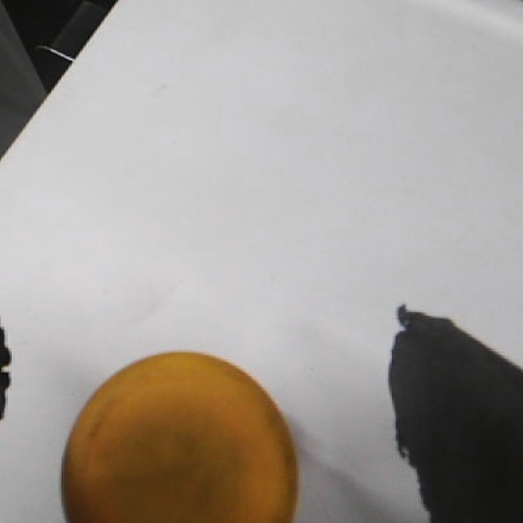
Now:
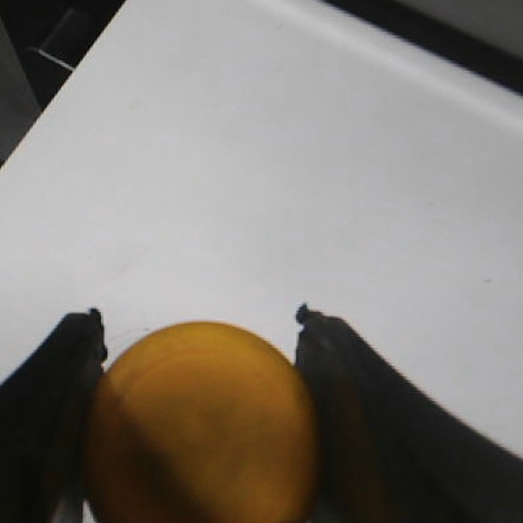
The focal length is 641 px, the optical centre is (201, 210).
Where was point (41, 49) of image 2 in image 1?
[51, 46]
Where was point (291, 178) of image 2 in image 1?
[371, 177]
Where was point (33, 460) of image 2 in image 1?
on the gripper
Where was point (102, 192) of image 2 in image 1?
[124, 203]
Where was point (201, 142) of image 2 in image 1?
[249, 134]
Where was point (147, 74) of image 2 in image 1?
[176, 52]
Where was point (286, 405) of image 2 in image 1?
moved
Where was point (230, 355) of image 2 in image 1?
moved
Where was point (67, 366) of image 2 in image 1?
on the gripper
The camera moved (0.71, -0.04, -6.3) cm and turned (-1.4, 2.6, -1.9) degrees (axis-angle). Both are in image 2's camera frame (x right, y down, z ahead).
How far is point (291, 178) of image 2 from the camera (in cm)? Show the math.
Match in image 1: (371, 177)
Lens distortion: small
With the camera's turn undone = (371, 177) rotated by (1.4, -2.6, 1.9) degrees = (342, 167)
Disparity in x = 342 − 291 = 51 px
Pixels from centre = 342 − 201 = 141 px
Depth = (focal length × move right − pixels from centre × move ahead) / disparity = (641 × 0.71 − 141 × (-6.3)) / 51 = (455.11 − (-888.3)) / 51 = 1343.41 / 51 = 26.3 cm
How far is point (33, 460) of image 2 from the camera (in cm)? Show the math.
Match in image 1: it moves with the camera, so can't triangulate
Depth ≈ 7.7 cm
